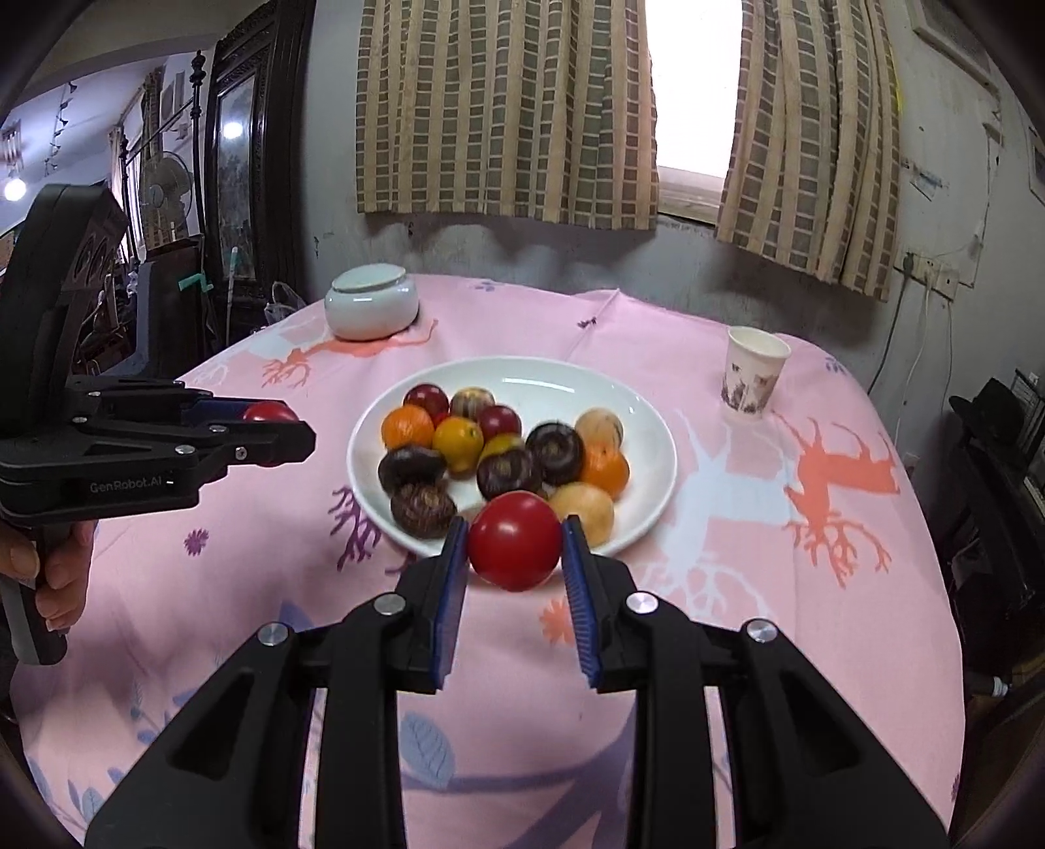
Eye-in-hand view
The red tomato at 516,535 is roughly 1.0 inches across.
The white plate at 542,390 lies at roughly 15.3 inches from the camera.
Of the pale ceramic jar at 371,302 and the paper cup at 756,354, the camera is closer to the paper cup.
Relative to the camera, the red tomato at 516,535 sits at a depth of 4.1 inches.
